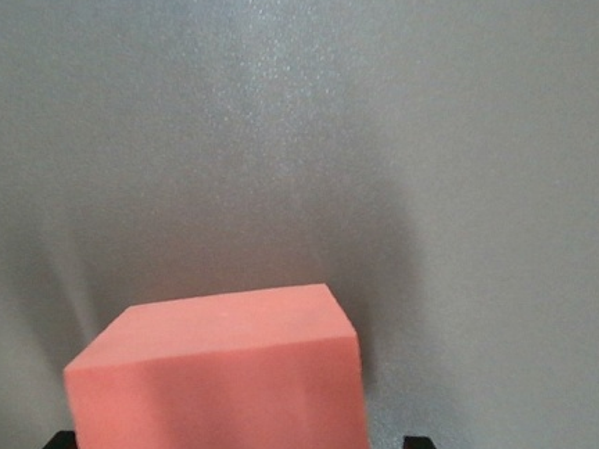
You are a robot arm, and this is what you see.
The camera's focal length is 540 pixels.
Is point column 352, row 434 or point column 366, row 75 the nearer one?
Answer:
Point column 352, row 434 is nearer.
Point column 352, row 434 is how far from point column 549, row 68, in millimeters?
Answer:
Around 125 millimetres, point to point.
How far from the camera would you say point column 190, row 304 is, in millimeters?
Answer:
159 millimetres from the camera.
